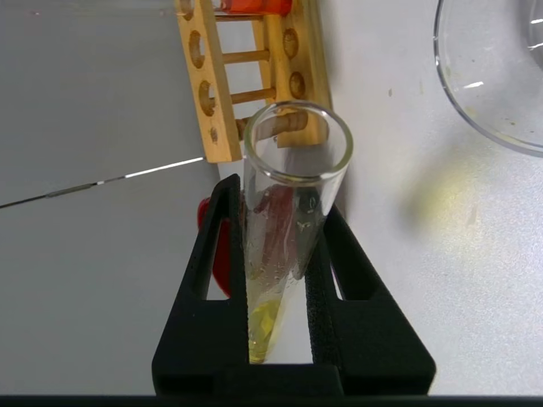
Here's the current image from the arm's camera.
The real-world distance between the spot at pixel (244,113) and the spot at pixel (162,165) is approximately 0.13 m.
The camera sees the spot at pixel (465,198) at a depth of 0.20 m.
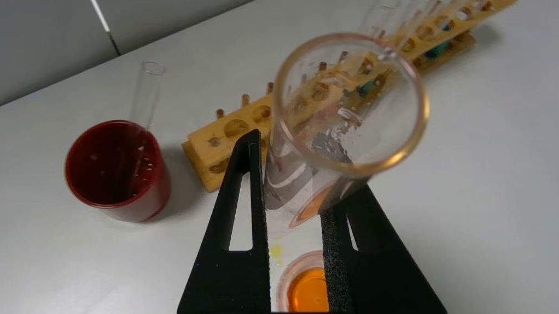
The real-world distance between the spot at pixel (11,132) and the spot at pixel (187,203) is approximately 0.22 m.
The camera sees the spot at pixel (182,77) at a depth of 0.43 m.
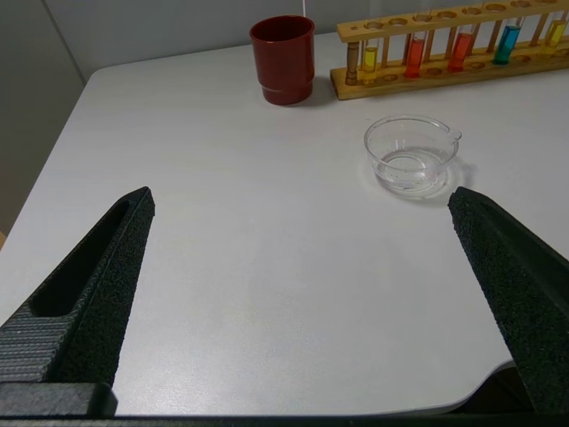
The real-world distance between the spot at pixel (520,86) and the spot at pixel (86,203) is approximately 0.53 m.
The camera sees the spot at pixel (525,67) at a depth of 0.49 m.
